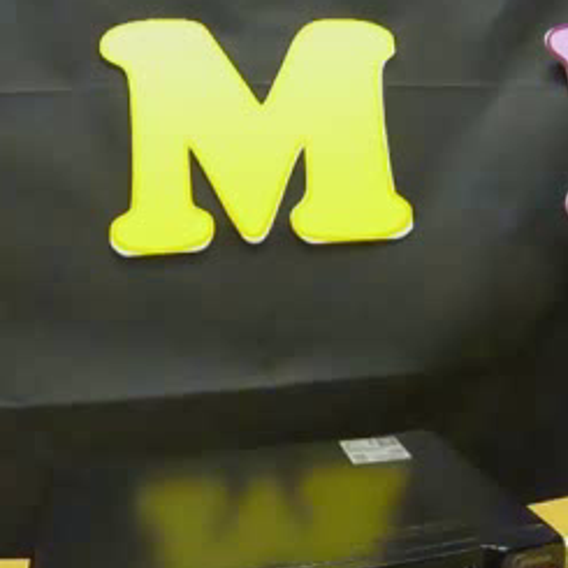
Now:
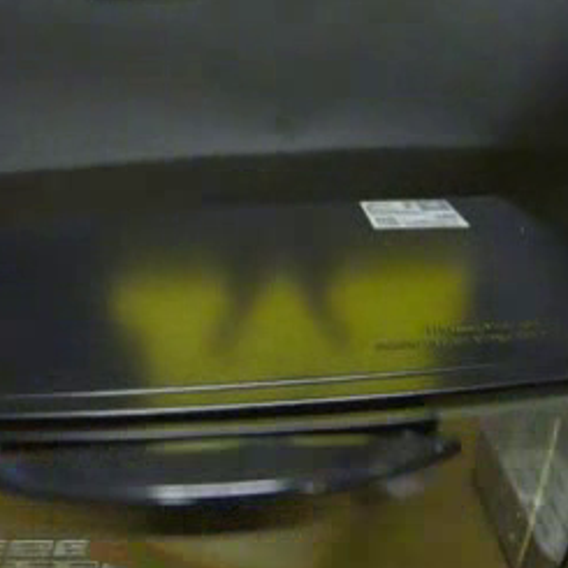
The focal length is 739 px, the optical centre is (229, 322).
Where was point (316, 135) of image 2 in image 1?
[291, 372]
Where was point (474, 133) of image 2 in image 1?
[407, 363]
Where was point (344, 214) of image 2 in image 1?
[329, 453]
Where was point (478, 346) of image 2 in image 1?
[423, 538]
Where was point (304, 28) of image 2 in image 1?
[282, 288]
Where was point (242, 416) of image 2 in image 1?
out of view
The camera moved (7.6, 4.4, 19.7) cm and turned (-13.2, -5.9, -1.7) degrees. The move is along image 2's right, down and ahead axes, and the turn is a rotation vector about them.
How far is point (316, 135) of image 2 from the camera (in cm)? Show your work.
Match in image 1: (291, 372)
Lens distortion: too large to triangulate
Depth by eye ≈ 54.8 cm
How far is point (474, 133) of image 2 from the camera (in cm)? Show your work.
Match in image 1: (407, 363)
Lens distortion: too large to triangulate
Depth by eye ≈ 55.2 cm
